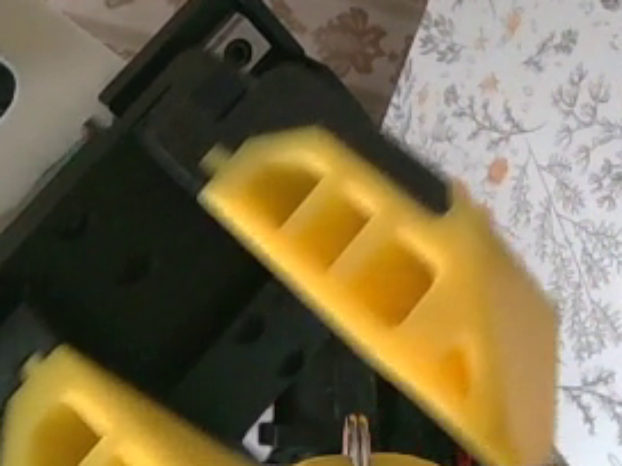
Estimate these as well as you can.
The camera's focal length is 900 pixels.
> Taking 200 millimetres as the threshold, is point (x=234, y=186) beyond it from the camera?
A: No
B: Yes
A: No
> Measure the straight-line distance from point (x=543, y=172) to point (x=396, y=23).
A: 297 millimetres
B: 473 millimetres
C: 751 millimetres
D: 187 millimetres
A: 297 millimetres
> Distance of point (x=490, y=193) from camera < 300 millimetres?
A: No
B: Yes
A: No
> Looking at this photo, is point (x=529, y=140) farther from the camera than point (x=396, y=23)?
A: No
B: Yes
A: No
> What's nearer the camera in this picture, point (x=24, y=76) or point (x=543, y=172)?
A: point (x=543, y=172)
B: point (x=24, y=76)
B: point (x=24, y=76)
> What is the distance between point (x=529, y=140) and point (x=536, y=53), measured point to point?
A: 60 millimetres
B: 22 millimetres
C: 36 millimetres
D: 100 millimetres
A: 60 millimetres
